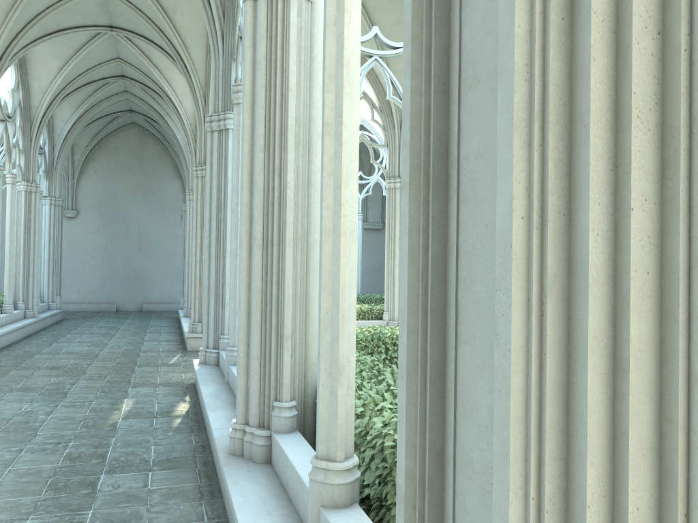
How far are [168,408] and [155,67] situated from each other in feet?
38.4

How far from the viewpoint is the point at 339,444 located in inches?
118

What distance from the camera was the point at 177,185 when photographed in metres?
25.5

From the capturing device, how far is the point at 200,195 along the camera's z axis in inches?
526

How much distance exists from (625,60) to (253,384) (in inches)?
158

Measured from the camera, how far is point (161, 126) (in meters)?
21.4

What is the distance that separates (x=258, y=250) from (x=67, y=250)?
22.4 m

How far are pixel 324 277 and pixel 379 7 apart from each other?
11453 millimetres

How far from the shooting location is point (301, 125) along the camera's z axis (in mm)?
4495

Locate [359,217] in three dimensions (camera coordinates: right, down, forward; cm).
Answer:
(41, -170, 2339)

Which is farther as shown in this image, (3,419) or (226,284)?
(226,284)

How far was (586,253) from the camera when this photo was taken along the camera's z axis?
2.79 ft

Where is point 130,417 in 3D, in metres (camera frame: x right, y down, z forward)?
(-2.57, 1.83, 7.12)

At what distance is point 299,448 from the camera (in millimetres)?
3966

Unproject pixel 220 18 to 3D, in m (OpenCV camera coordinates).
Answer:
(-1.90, -3.60, 8.93)

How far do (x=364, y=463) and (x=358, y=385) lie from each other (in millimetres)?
1245

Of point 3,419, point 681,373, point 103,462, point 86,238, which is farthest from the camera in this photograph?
point 86,238

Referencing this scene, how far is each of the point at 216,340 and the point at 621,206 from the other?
8475 millimetres

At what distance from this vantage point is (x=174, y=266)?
1002 inches

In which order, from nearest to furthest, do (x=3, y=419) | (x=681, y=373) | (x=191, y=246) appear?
(x=681, y=373) < (x=3, y=419) < (x=191, y=246)

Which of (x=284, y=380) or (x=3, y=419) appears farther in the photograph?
(x=3, y=419)

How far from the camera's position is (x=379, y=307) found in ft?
49.6

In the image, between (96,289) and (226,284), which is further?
(96,289)
